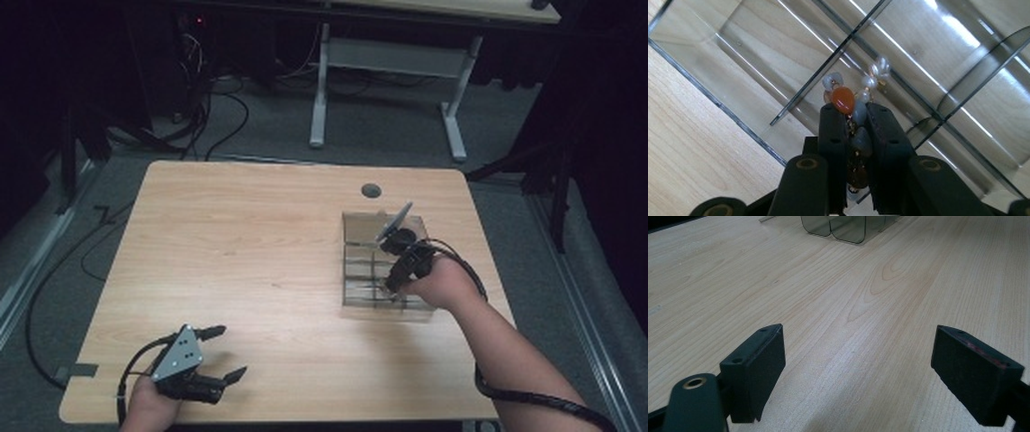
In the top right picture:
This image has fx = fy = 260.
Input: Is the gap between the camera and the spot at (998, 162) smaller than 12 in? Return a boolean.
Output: true
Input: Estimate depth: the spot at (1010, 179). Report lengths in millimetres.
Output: 150 mm
